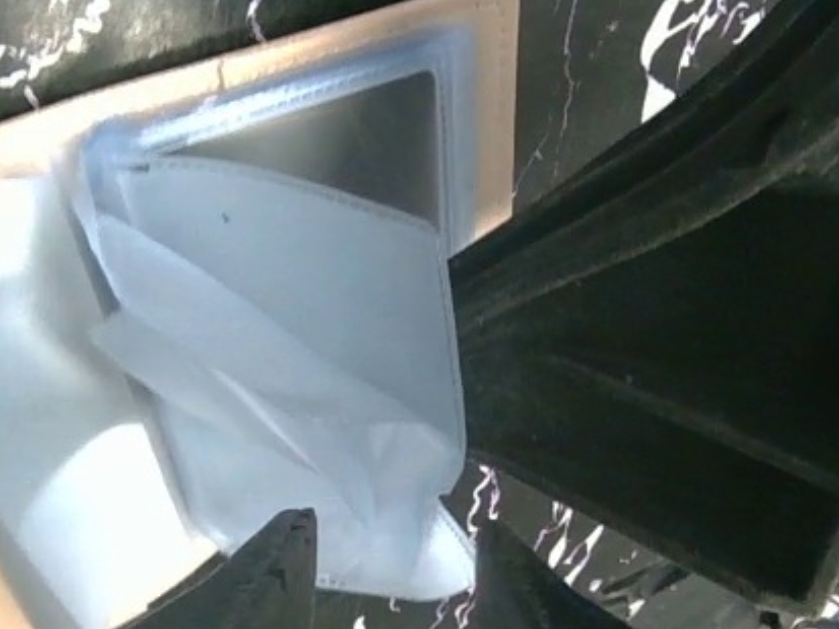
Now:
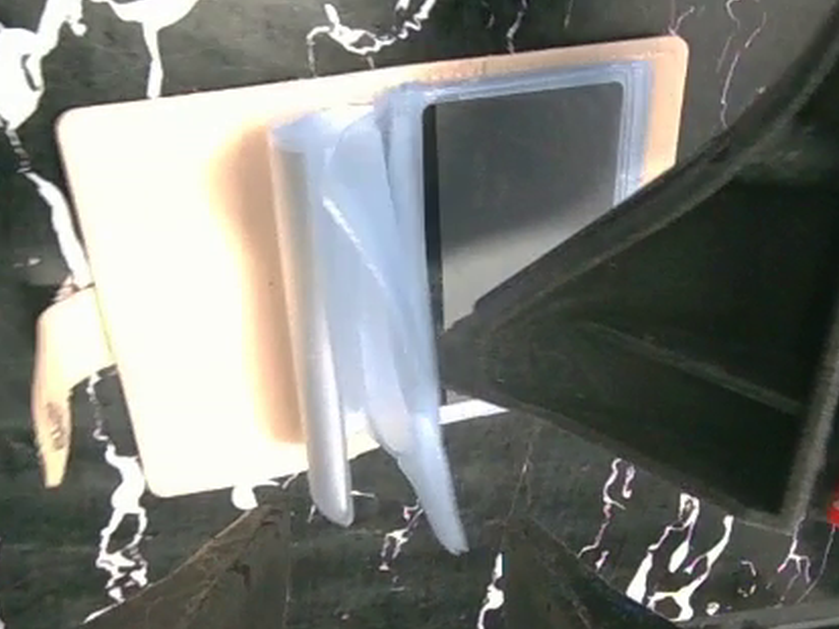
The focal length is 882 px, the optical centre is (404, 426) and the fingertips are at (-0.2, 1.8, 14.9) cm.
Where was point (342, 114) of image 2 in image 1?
[1, 196]
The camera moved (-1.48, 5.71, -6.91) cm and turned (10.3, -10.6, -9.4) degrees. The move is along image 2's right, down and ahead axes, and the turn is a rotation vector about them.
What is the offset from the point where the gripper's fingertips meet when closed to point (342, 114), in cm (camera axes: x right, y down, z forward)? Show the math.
In image 1: (1, 196)
Lens distortion: small
Corrected for the turn = (1, 196) rotated by (-10.3, 10.6, 9.4) degrees = (220, 324)
Disparity in y = 324 - 114 = 210 px
Pixels from centre = 324 - 426 = -102 px
Depth = (focal length · move down - pixels from centre · move ahead) / disparity = (882 · 5.71 - (-102) · (-6.91)) / 210 = (5036.22 - 704.82) / 210 = 4331.4 / 210 = 20.6 cm
Right of the camera = (x - centre x) · depth / focal length = (342 - 404) · 20.6 / 882 = -1.4 cm
Down from the camera = (y - centre y) · depth / focal length = (114 - 426) · 20.6 / 882 = -7.3 cm
From the fingertips = (right, down, depth) - fingertips = (-1.4, -7.3, 20.6) - (-0.2, 1.8, 14.9) = (-1.2, -9.1, 5.7) cm
If I closed now, would that point be between the fingertips? no
